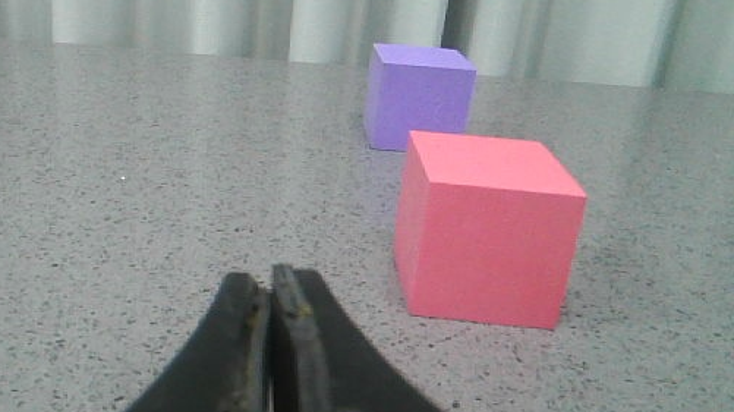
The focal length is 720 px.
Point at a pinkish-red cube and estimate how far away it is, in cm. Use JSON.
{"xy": [490, 210], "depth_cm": 27.6}
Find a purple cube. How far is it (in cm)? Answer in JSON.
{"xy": [421, 85], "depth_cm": 46.6}
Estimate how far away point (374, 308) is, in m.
0.30
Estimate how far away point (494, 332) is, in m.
0.29
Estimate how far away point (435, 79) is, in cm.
46.4
